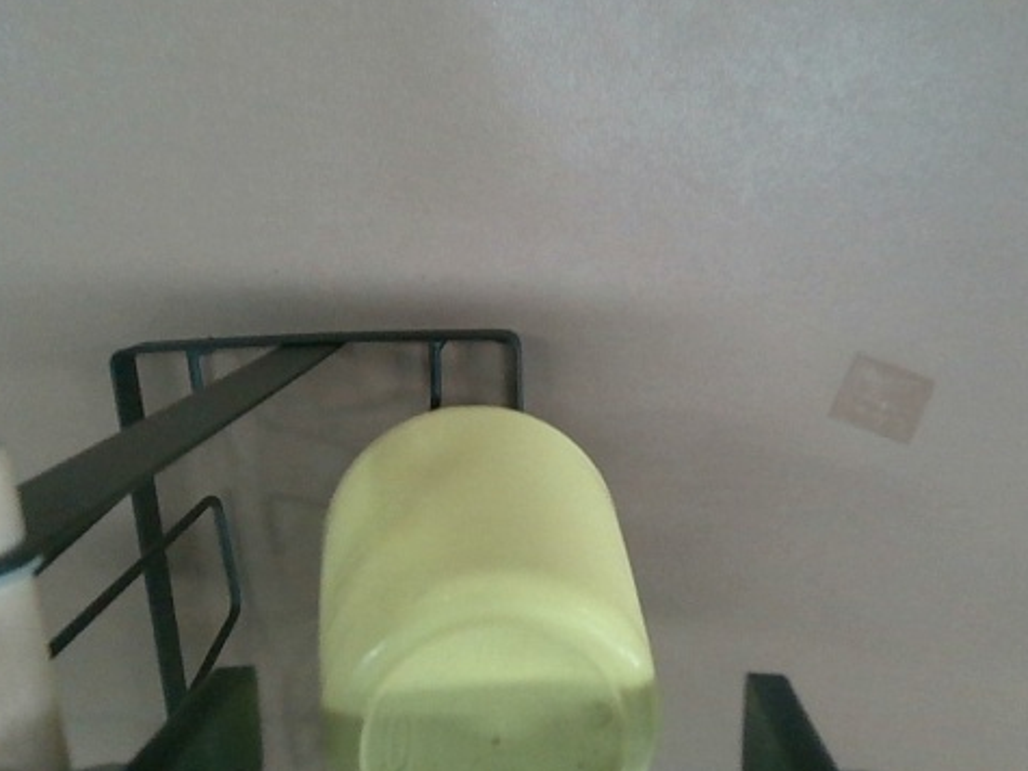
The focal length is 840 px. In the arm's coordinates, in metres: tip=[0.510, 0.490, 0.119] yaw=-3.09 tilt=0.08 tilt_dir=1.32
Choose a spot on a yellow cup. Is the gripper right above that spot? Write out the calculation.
Yellow cup: at (483, 665)
Going straight down, the gripper lands at: (510, 693)
Gap right in the image ≈ -0.003 m
Gap up in the image ≈ 0.019 m
Image right, in the arm's axes = (cos(yaw), sin(yaw)) = (cos(-3.09), sin(-3.09)) = (-0.999, -0.052)
Image up, in the arm's axes = (-sin(yaw), cos(yaw)) = (0.052, -0.999)
Move = gap right * image right + gap up * image up = -0.003 * (-0.999, -0.052) + 0.019 * (0.052, -0.999) = (0.004, -0.019) m
New position = tip + move = (0.510, 0.490) + (0.004, -0.019) = (0.514, 0.471) m
Length of the move = sqrt(0.004^2 + (-0.019)^2) = 0.019 m
Lined up (within 0.02 m)? 0.019 < 0.02, so yes
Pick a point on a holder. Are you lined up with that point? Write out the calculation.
Holder: at (301, 354)
Going straight down, the gripper lands at: (510, 693)
Gap right in the image ≈ -0.073 m
Gap up in the image ≈ 0.052 m
Image right, in the arm's axes = (cos(yaw), sin(yaw)) = (cos(-3.09), sin(-3.09)) = (-0.999, -0.052)
Image up, in the arm's axes = (-sin(yaw), cos(yaw)) = (0.052, -0.999)
Move = gap right * image right + gap up * image up = -0.073 * (-0.999, -0.052) + 0.052 * (0.052, -0.999) = (0.076, -0.048) m
New position = tip + move = (0.510, 0.490) + (0.076, -0.048) = (0.586, 0.442) m
Length of the move = sqrt(0.076^2 + (-0.048)^2) = 0.090 m
Lined up (within 0.02 m)? 0.090 >= 0.02, so no
